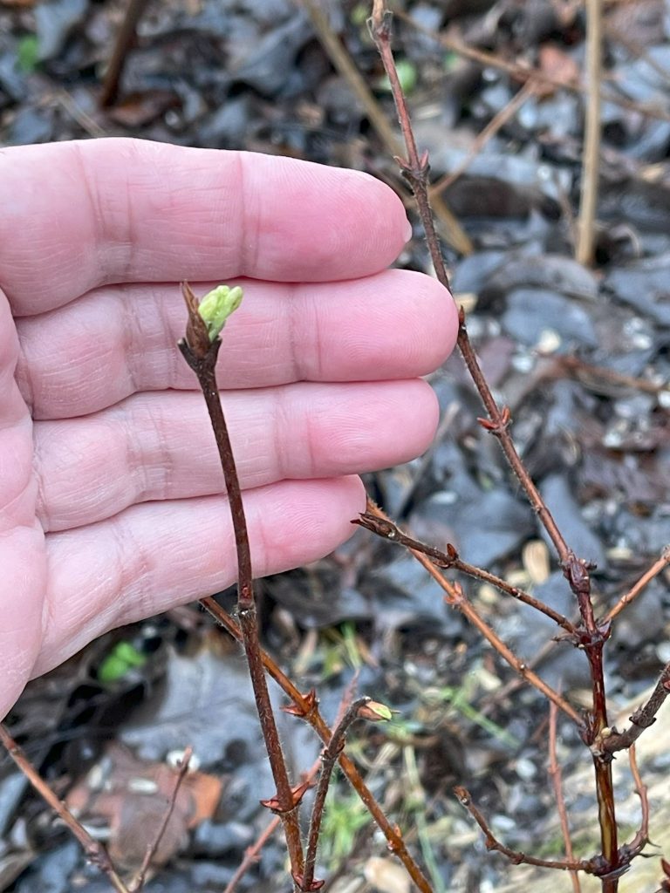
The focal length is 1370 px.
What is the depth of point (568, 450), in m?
0.477
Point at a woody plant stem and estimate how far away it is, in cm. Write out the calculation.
Position in the image: (246, 599)
Opposite edges: (188, 287), (299, 876)
Size in pixels = sqrt((299 - 188)^2 + (876 - 287)^2) = 599 px
Actual size: about 10.0 cm
Distance = focal length * actual size / size in pixels = 1370 * 10.0 / 599 = 22.9 cm
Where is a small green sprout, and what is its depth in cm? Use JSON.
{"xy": [219, 307], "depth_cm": 20.7}
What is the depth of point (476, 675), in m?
0.444
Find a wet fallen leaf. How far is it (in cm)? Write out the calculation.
Position in the image: (143, 805)
Opposite edges: (68, 797), (213, 812)
Size in pixels = sqrt((213 - 68)^2 + (812 - 797)^2) = 146 px
Actual size: about 4.5 cm
Distance = focal length * actual size / size in pixels = 1370 * 4.5 / 146 = 42.2 cm
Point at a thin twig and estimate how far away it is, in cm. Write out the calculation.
Position in the image: (526, 481)
Opposite edges: (376, 0), (614, 888)
Size in pixels = sqrt((614 - 376)^2 + (888 - 0)^2) = 919 px
Actual size: about 18.3 cm
Distance = focal length * actual size / size in pixels = 1370 * 18.3 / 919 = 27.3 cm
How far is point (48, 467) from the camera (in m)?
0.318
